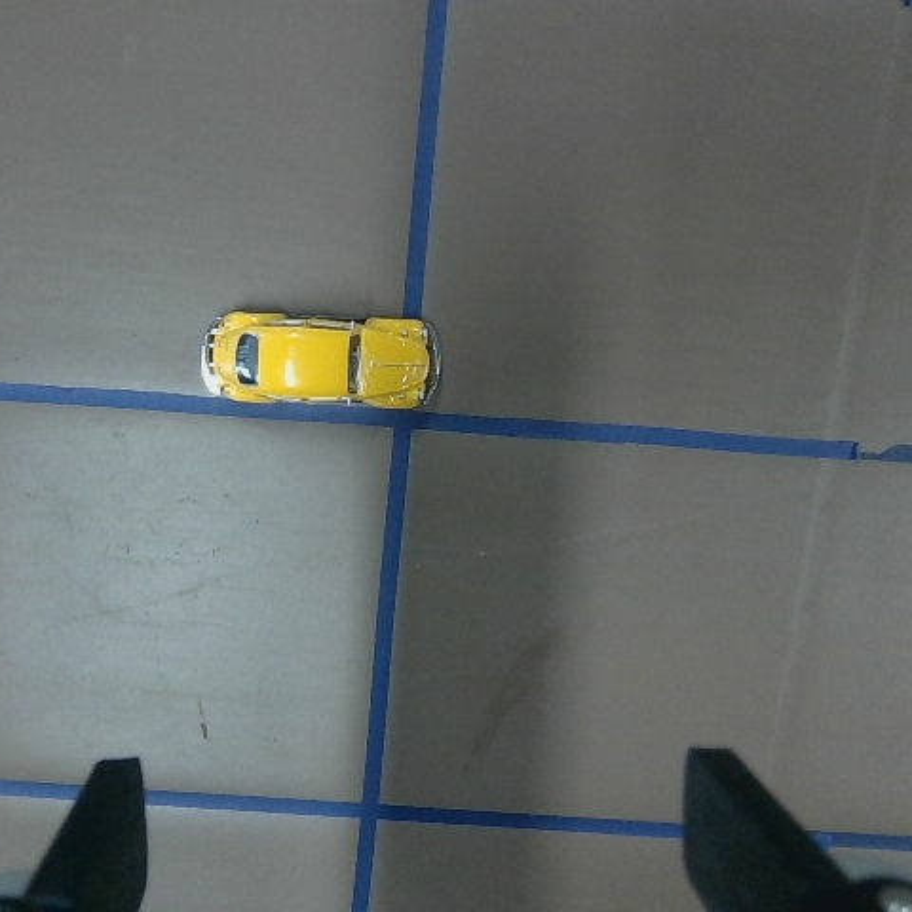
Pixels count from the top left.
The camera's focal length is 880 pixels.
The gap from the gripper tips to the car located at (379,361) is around 0.314 m.
